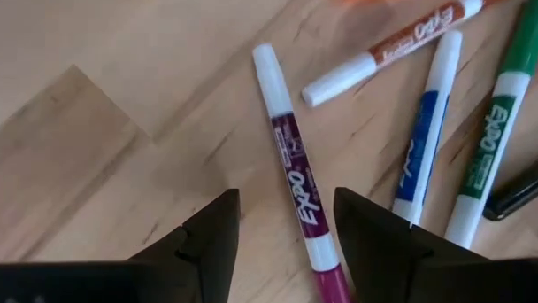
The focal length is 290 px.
Input: Based on the wrist camera, what up or down move of the end effector aligns it with the purple-ended marker in cm? Answer in JSON. Positive means up.
Output: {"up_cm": 0.8}
Input: Measured only along the gripper's pointing direction, how far away from the fingertips is the purple-ended marker in cm? Answer in JSON.
Output: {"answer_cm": 0.7}
